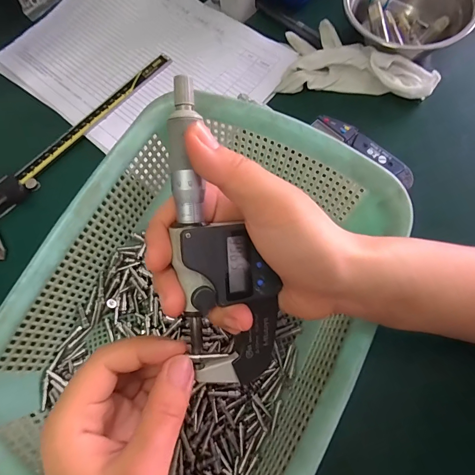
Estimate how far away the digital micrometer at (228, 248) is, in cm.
17.3
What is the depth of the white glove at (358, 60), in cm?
36.2
